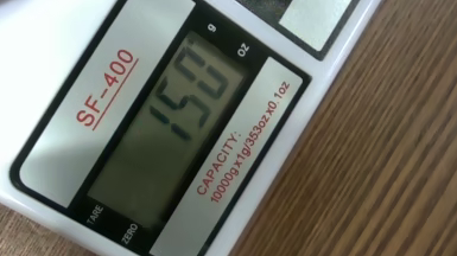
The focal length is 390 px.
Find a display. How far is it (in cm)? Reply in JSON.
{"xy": [140, 179], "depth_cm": 10.3}
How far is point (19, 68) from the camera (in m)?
0.096
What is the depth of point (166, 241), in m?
0.106
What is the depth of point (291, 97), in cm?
10.9
